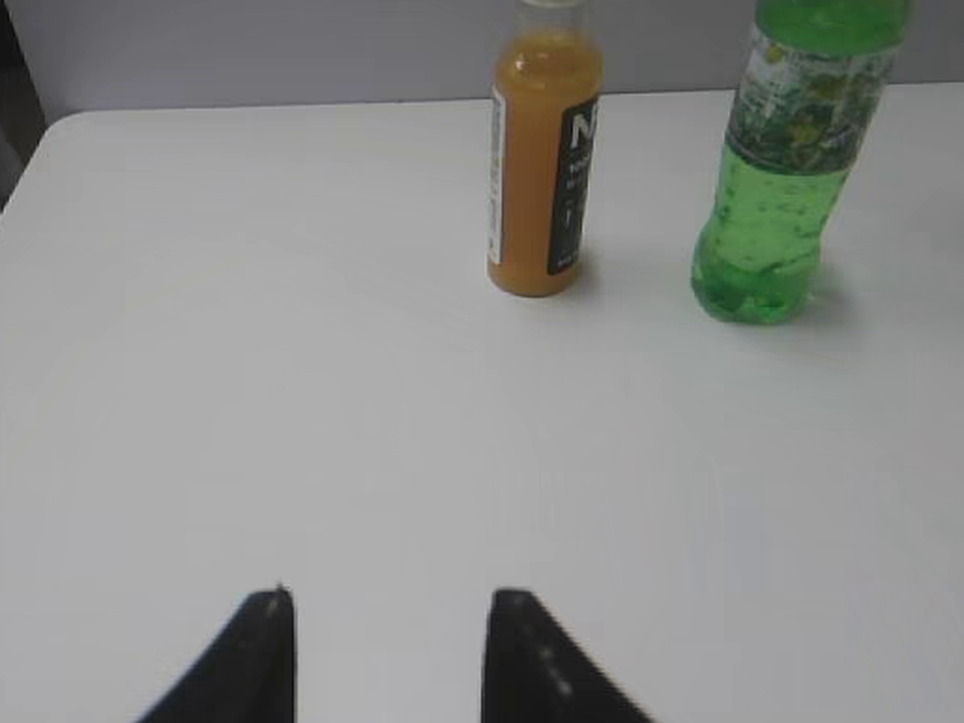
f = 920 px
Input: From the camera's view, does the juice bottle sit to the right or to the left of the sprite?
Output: left
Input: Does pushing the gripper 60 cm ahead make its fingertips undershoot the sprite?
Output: no
